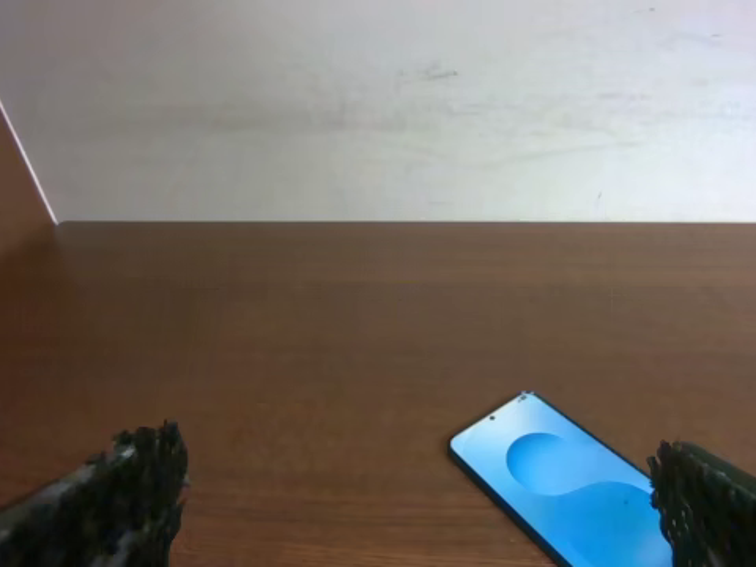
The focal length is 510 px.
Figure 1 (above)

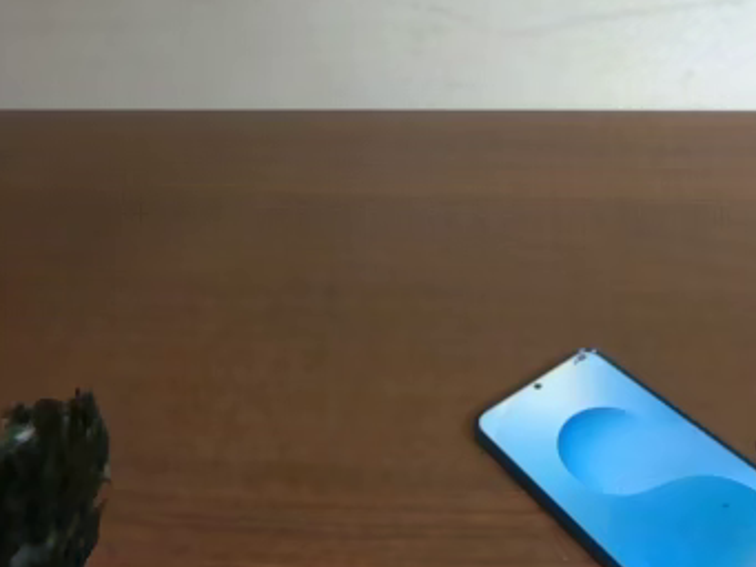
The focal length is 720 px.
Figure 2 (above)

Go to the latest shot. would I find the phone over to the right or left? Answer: right
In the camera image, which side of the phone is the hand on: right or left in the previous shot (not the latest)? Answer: left
